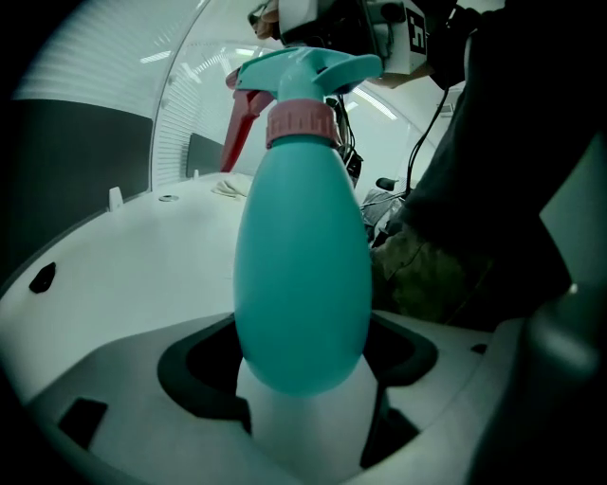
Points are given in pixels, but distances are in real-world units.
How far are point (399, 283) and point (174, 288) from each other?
26.5 centimetres

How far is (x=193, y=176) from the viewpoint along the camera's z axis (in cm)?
65.4

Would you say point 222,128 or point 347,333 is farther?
point 222,128

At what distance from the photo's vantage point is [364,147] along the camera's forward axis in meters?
1.84

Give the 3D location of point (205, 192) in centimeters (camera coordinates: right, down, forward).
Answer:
(-38.7, -19.9, 48.7)

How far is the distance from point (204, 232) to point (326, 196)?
29.0 centimetres

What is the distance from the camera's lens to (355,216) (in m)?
0.07

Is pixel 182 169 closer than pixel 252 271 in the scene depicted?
No

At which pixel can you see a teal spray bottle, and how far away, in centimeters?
(302, 274), 5.7 centimeters

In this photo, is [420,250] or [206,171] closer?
[420,250]

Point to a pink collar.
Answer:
[300, 122]

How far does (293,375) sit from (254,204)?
0.09 meters

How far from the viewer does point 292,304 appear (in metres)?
0.06

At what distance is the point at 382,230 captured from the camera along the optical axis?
4.924ft

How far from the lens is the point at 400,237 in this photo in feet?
0.60

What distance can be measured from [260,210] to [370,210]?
1.95 meters

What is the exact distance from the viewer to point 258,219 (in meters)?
0.06

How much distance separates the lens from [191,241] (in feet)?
0.72

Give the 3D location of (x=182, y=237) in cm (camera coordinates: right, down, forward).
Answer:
(-22.4, -1.0, 22.1)
